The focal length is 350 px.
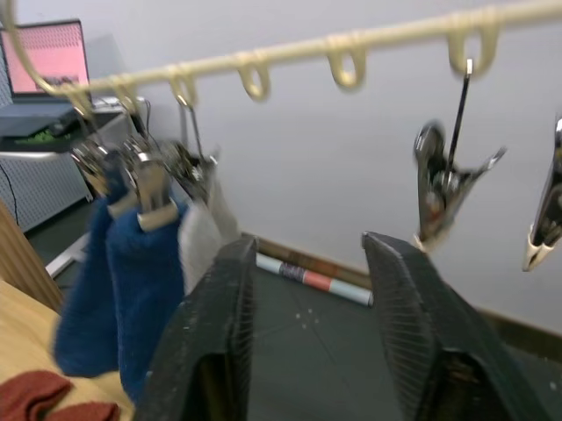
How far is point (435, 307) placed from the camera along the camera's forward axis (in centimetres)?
6.6

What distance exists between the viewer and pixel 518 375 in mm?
59

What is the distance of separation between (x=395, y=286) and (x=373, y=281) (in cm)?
1.9

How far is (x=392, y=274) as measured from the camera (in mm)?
82

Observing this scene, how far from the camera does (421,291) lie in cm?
6.9

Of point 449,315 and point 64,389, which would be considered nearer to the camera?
point 449,315

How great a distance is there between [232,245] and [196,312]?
0.087 feet

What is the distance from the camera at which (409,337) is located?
0.229ft

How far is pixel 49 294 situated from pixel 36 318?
3.38 inches

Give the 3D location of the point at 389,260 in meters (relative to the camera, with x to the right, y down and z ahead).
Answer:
(0.026, 0.013, 0.084)

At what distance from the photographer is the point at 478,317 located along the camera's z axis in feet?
0.217

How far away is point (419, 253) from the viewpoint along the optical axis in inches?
3.15

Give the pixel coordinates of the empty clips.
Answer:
(443, 188)

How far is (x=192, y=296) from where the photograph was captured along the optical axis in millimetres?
71

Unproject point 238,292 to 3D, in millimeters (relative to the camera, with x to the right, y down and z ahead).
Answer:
(-9, 17, 71)
